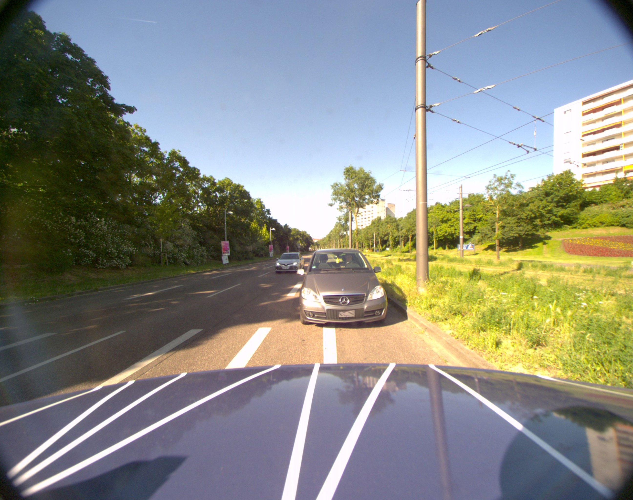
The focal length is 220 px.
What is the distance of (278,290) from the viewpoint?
9490 millimetres

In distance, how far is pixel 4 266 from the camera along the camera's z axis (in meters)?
10.7

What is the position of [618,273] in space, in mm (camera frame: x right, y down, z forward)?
(14429, 995, 10671)

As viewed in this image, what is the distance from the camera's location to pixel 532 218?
3268 centimetres

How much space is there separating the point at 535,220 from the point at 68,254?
59.4 metres

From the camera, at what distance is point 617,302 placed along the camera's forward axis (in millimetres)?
5889

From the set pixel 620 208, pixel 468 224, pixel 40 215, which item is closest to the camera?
pixel 40 215

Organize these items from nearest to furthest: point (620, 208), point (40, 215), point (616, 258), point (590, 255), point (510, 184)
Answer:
1. point (40, 215)
2. point (510, 184)
3. point (616, 258)
4. point (590, 255)
5. point (620, 208)

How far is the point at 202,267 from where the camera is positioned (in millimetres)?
21231

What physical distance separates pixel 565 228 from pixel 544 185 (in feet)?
24.8

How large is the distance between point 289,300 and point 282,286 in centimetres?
309

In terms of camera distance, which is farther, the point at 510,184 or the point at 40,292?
the point at 510,184

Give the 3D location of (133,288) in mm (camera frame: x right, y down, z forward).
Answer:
(-9769, 1896, 11762)

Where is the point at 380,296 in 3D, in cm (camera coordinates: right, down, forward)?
(126, 88, 445)

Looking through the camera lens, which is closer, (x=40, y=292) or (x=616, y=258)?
(x=40, y=292)

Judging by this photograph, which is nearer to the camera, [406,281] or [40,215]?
[406,281]

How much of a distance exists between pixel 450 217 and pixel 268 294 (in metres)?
50.9

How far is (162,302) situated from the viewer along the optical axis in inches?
307

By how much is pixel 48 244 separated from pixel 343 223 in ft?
86.4

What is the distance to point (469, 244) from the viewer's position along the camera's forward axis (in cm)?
3858

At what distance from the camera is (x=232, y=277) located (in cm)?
1510

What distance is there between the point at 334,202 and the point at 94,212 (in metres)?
18.3

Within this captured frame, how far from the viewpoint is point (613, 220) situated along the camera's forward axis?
32.0 metres
